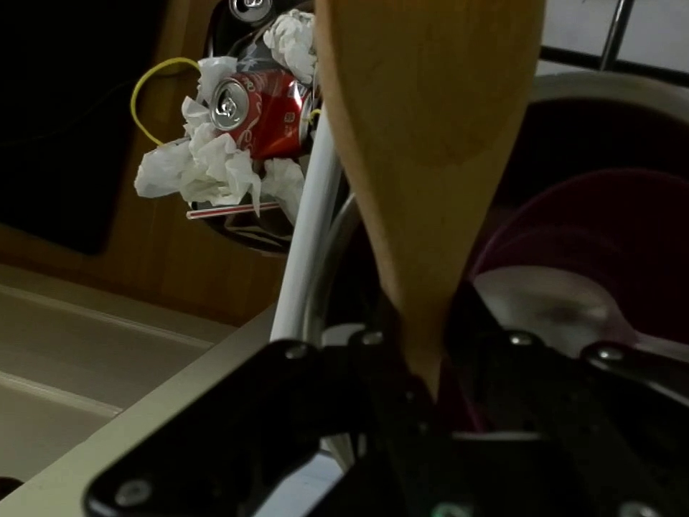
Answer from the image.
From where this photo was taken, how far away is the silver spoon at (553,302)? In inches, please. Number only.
7.9
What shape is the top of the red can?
The top of the can is round.
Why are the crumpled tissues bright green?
They're white, not green.
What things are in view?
A wooden utensil, a spoon, a dark red container, drink cans, crumpled tissues and a striped straw are in view, along with a black gripper.
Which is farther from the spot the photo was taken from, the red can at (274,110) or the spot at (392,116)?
red can at (274,110)
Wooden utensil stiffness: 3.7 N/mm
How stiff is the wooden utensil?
The wooden utensil's stiffness is 3.7 N/mm.
